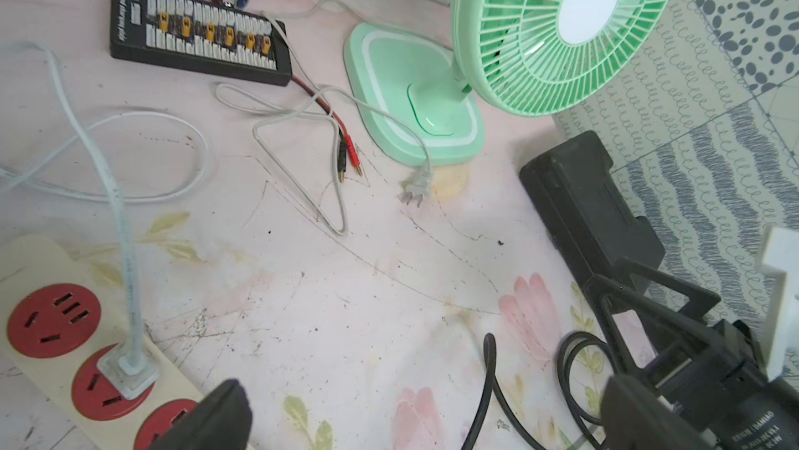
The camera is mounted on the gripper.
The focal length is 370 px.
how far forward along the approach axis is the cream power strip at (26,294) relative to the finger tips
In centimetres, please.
9.5 centimetres
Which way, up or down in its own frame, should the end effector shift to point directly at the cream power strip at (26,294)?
down
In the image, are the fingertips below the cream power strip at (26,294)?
yes
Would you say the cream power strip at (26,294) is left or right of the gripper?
left
